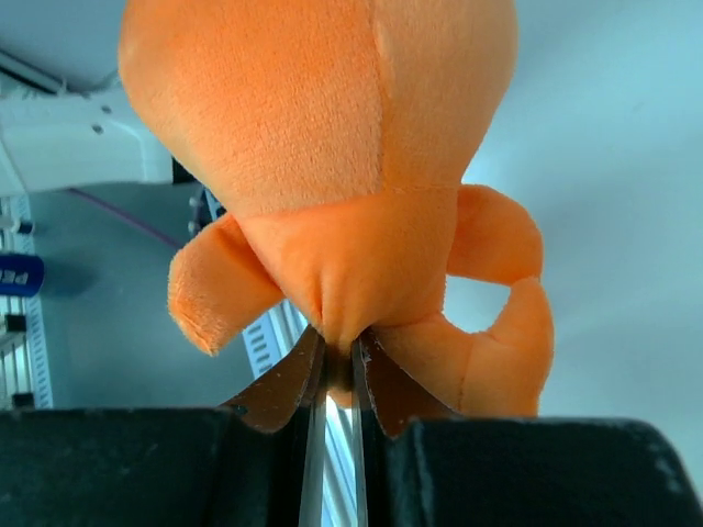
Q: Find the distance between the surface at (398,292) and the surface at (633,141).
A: 11.9 in
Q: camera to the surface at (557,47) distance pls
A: 14.0 in
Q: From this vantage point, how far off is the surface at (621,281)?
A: 12.3 in
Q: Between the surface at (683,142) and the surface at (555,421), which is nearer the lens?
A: the surface at (555,421)
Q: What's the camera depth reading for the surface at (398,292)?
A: 4.6 in
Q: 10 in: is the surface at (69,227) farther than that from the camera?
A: yes
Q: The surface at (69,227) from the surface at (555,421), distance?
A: 29.0 in
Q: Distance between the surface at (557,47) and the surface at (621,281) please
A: 7.9 in
